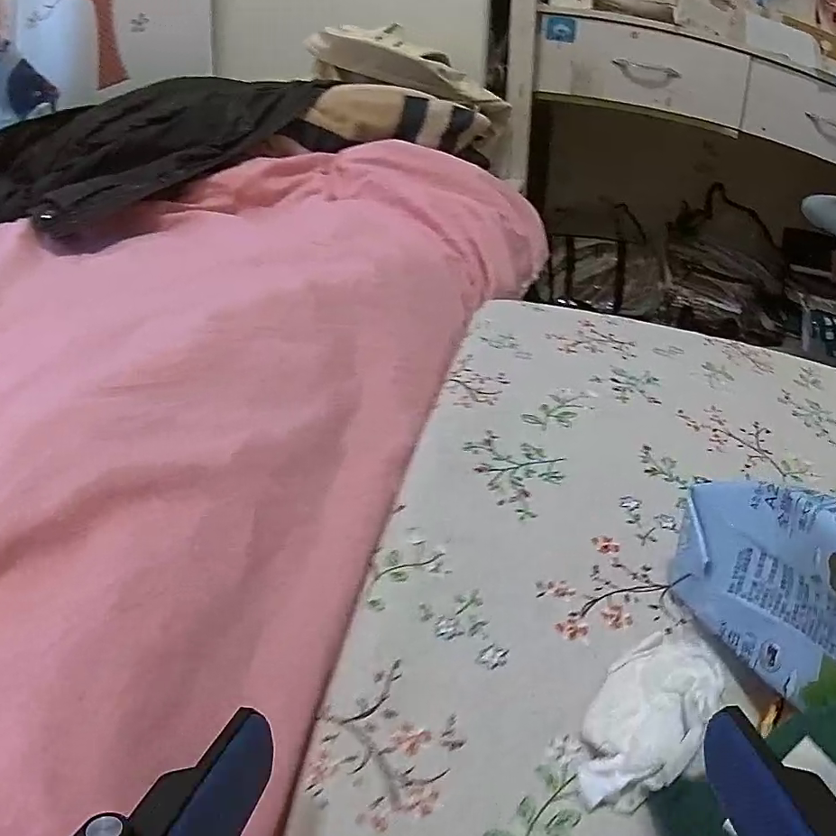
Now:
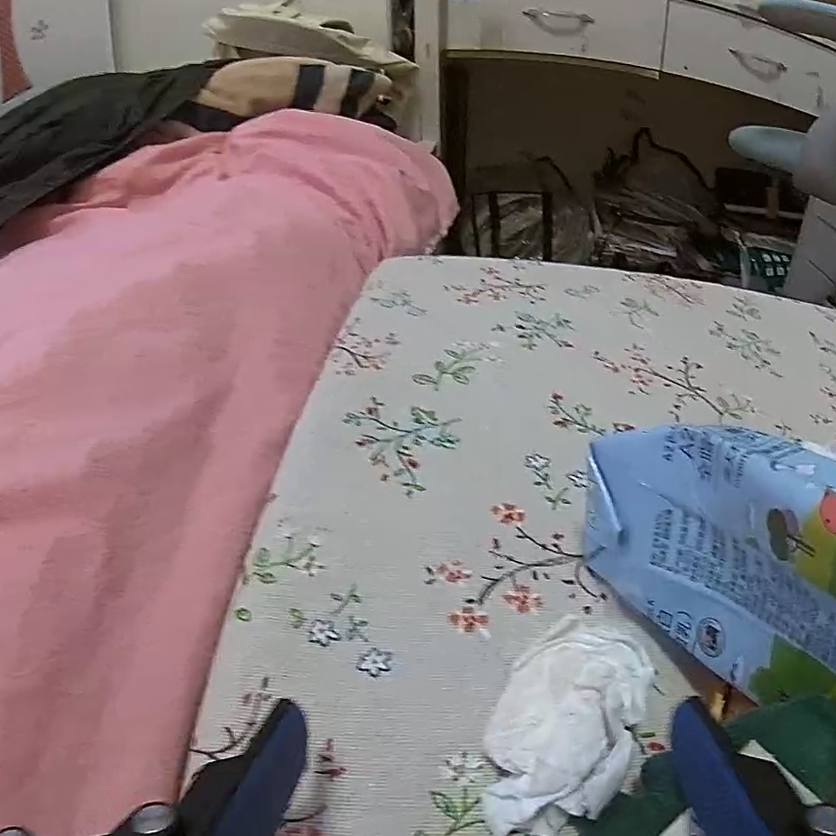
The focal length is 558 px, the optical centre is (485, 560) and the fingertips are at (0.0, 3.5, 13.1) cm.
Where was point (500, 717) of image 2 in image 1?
[598, 709]
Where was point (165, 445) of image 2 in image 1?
[305, 446]
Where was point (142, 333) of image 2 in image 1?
[277, 341]
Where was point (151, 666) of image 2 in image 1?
[290, 639]
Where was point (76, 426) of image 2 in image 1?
[221, 416]
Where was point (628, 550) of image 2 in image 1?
[711, 579]
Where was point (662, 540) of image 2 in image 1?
[740, 573]
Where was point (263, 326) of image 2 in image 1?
[385, 350]
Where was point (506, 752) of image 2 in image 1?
[604, 736]
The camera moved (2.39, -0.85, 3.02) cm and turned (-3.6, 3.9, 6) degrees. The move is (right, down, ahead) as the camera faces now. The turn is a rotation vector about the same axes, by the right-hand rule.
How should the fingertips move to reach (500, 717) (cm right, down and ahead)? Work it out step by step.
Same point in image 1: (598, 709)
Lens distortion: too large to triangulate
Depth ≈ 14.0 cm
Right of the camera ≈ 0.4 cm
Down from the camera ≈ 4.1 cm
From the fingertips = (right, down, depth) - fingertips = (0.4, 4.1, 14.0) - (0.0, 3.5, 13.1) = (0.4, 0.6, 0.9) cm
If I closed now, would that point be between the fingertips? maybe
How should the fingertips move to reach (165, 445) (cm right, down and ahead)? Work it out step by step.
Same point in image 1: (305, 446)
Lens distortion: too large to triangulate
Depth ≈ 17.7 cm
Right of the camera ≈ -11.7 cm
Down from the camera ≈ -4.2 cm
From the fingertips = (right, down, depth) - fingertips = (-11.7, -4.2, 17.7) - (0.0, 3.5, 13.1) = (-11.7, -7.7, 4.6) cm
If I closed now, would that point be between the fingertips? no
